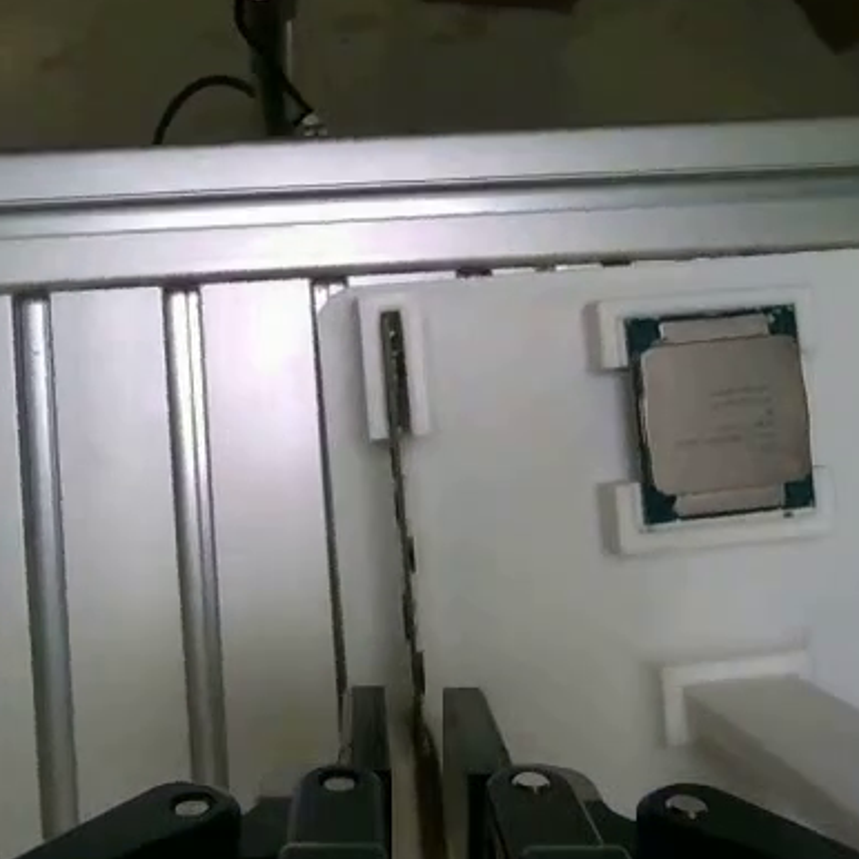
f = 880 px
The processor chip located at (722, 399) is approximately 4.3 cm in width.
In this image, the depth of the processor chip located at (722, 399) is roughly 22.1 cm.
